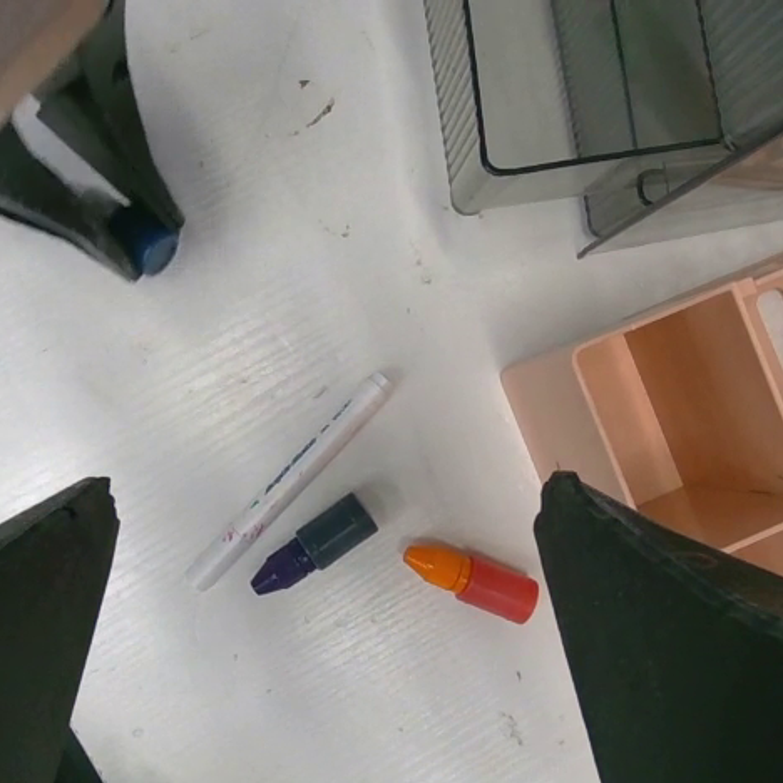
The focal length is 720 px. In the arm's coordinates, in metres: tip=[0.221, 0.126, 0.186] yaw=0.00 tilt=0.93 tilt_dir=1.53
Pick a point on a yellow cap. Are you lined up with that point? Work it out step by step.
Yellow cap: at (442, 564)
Where the gripper would land if lowered vertically: (312, 467)
Gap right in the image ~ 0.055 m
Gap up in the image ~ -0.041 m
Image right, in the arm's axes = (cos(yaw), sin(yaw)) = (cos(0.00), sin(0.00)) = (1.000, 0.000)
Image up, in the arm's axes = (-sin(yaw), cos(yaw)) = (0.000, 1.000)
Move = gap right * image right + gap up * image up = 0.055 * (1.000, 0.000) + (-0.041) * (0.000, 1.000) = (0.055, -0.041) m
Goal = tip + move = (0.221, 0.126) + (0.055, -0.041) = (0.276, 0.085) m
Length of the move = sqrt(0.055**2 + (-0.041)**2) = 0.069 m
Lined up (within 0.02 m)? 0.069 >= 0.02, so no
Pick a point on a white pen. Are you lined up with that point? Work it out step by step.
White pen: at (328, 442)
Where the gripper would land if lowered vertically: (312, 467)
Gap right in the image ~ 0.007 m
Gap up in the image ~ 0.011 m
Image right, in the arm's axes = (cos(yaw), sin(yaw)) = (cos(0.00), sin(0.00)) = (1.000, 0.000)
Image up, in the arm's axes = (-sin(yaw), cos(yaw)) = (0.000, 1.000)
Move = gap right * image right + gap up * image up = 0.007 * (1.000, 0.000) + 0.011 * (0.000, 1.000) = (0.007, 0.011) m
Goal = tip + move = (0.221, 0.126) + (0.007, 0.011) = (0.228, 0.137) m
Length of the move = sqrt(0.007**2 + 0.011**2) = 0.013 m
Lined up (within 0.02 m)? 0.013 < 0.02, so yes
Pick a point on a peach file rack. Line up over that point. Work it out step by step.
Peach file rack: at (762, 435)
Where the gripper would land if lowered vertically: (312, 467)
Gap right in the image ~ 0.162 m
Gap up in the image ~ 0.012 m
Image right, in the arm's axes = (cos(yaw), sin(yaw)) = (cos(0.00), sin(0.00)) = (1.000, 0.000)
Image up, in the arm's axes = (-sin(yaw), cos(yaw)) = (0.000, 1.000)
Move = gap right * image right + gap up * image up = 0.162 * (1.000, 0.000) + 0.012 * (0.000, 1.000) = (0.162, 0.012) m
Goal = tip + move = (0.221, 0.126) + (0.162, 0.012) = (0.383, 0.138) m
Length of the move = sqrt(0.162**2 + 0.012**2) = 0.162 m
Already lined up (within 0.02 m)? 0.162 >= 0.02, so no
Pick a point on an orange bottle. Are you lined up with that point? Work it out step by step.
Orange bottle: at (486, 584)
Where the gripper would land if lowered vertically: (312, 467)
Gap right in the image ~ 0.073 m
Gap up in the image ~ -0.050 m
Image right, in the arm's axes = (cos(yaw), sin(yaw)) = (cos(0.00), sin(0.00)) = (1.000, 0.000)
Image up, in the arm's axes = (-sin(yaw), cos(yaw)) = (0.000, 1.000)
Move = gap right * image right + gap up * image up = 0.073 * (1.000, 0.000) + (-0.050) * (0.000, 1.000) = (0.073, -0.050) m
Goal = tip + move = (0.221, 0.126) + (0.073, -0.050) = (0.294, 0.076) m
Length of the move = sqrt(0.073**2 + (-0.050)**2) = 0.088 m
Lined up (within 0.02 m)? 0.088 >= 0.02, so no
